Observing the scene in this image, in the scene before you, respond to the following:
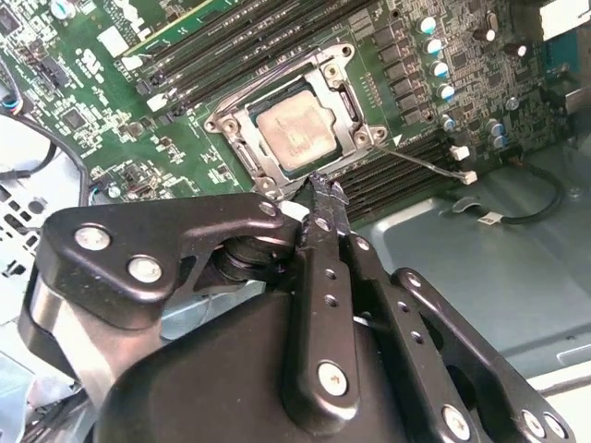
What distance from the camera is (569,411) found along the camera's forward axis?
0.141m

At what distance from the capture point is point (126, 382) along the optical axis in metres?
0.054

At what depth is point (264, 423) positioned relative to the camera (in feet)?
0.188

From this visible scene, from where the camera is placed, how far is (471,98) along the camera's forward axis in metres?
0.228

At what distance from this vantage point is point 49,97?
0.728 feet

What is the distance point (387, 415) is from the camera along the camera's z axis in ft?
0.223

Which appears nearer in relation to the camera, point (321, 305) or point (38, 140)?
point (321, 305)

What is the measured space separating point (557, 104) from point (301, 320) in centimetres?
23.3

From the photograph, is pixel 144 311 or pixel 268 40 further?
pixel 268 40

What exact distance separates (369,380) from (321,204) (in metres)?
0.074

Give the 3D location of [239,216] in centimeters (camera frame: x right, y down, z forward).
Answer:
(-1.5, -0.1, 10.1)

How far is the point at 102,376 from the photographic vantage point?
0.061 metres

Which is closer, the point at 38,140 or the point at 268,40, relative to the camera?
the point at 268,40

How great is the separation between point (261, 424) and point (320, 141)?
19.5 centimetres

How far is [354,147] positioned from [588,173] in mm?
129

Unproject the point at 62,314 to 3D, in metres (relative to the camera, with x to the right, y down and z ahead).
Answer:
(-0.043, 0.018, 0.067)

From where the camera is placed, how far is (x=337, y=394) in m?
0.060

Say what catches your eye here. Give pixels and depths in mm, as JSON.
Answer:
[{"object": "cpu cover", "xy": [242, 150], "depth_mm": 237}, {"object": "thin metal lever", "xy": [427, 163], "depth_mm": 248}]
